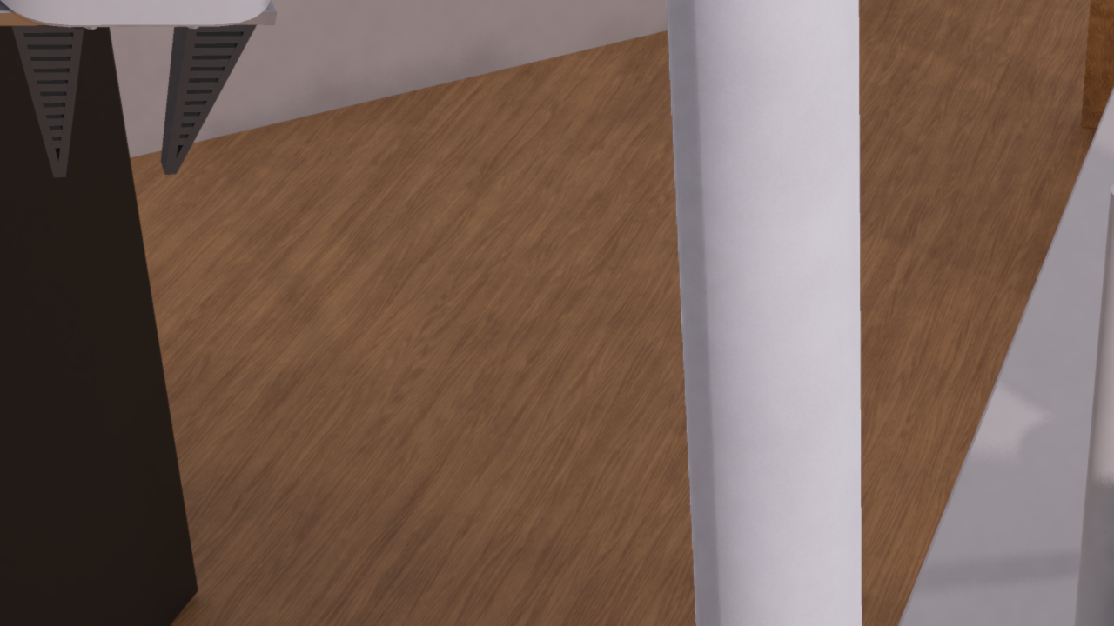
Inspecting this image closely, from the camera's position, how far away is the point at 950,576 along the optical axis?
4.023 ft

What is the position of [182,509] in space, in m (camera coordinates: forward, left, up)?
(2.646, 0.420, -0.221)

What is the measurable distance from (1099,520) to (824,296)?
52.7 cm

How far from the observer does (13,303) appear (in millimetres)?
2258

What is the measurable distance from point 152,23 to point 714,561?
269mm

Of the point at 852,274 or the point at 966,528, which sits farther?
the point at 966,528

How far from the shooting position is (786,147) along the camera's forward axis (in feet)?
1.922

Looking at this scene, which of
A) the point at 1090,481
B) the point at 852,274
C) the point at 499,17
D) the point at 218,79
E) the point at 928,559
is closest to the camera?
the point at 852,274

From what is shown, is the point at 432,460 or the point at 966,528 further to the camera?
the point at 432,460

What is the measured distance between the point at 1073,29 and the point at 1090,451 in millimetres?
2947

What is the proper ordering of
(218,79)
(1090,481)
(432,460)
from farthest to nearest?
(432,460) > (1090,481) > (218,79)

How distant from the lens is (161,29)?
359.8cm

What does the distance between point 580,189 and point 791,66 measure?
2.941 metres

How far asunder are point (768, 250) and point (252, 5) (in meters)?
0.260

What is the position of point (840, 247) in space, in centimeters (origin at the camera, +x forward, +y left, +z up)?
(60.9, -7.3, 1.7)

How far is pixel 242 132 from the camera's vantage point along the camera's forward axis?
3.732m

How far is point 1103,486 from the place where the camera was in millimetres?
1085

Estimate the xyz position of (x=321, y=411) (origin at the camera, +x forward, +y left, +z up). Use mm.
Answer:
(3030, 302, -127)

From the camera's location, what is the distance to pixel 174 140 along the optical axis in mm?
834

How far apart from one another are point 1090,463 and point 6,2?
55.7 centimetres

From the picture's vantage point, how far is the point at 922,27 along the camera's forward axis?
3951 mm

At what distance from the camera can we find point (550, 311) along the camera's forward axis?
321.7 centimetres

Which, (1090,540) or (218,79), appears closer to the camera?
(218,79)
